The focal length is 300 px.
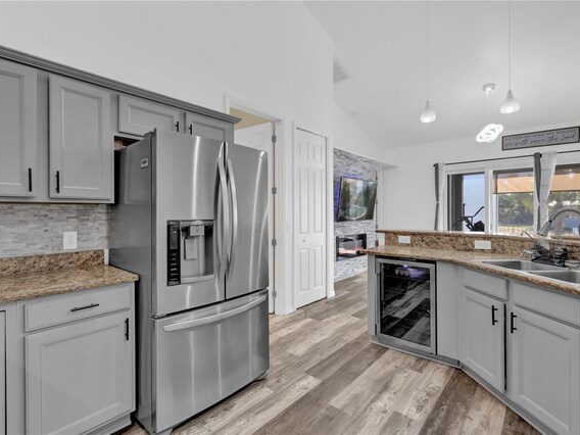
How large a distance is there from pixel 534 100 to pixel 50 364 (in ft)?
22.7

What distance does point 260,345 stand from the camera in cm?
235

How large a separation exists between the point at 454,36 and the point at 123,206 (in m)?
4.66

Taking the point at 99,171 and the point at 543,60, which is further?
the point at 543,60

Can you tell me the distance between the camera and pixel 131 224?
1.98 m

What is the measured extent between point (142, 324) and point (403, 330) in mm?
2334

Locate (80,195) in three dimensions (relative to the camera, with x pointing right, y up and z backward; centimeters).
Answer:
(-134, 14, -188)

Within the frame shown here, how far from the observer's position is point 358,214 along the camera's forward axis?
6.11 m

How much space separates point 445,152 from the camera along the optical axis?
6.97m

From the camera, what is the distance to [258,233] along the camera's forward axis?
233cm

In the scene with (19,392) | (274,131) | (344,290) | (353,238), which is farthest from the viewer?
(353,238)

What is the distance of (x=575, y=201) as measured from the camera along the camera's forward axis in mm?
5621

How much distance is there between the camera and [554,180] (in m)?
5.78

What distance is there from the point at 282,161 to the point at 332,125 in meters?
1.43

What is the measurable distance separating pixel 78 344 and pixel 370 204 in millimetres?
5730

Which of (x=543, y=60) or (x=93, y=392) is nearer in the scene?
(x=93, y=392)

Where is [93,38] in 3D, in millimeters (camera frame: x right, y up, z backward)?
(-1455, 1325, -2184)

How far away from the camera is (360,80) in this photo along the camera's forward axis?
5375 mm

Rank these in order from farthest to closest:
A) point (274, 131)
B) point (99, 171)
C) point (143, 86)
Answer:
point (274, 131) → point (143, 86) → point (99, 171)

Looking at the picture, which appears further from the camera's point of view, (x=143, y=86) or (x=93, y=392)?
(x=143, y=86)

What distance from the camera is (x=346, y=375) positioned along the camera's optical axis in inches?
98.7

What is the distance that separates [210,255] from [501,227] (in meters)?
6.65

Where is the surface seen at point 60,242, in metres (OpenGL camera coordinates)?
(-1.60, -0.17, -2.05)
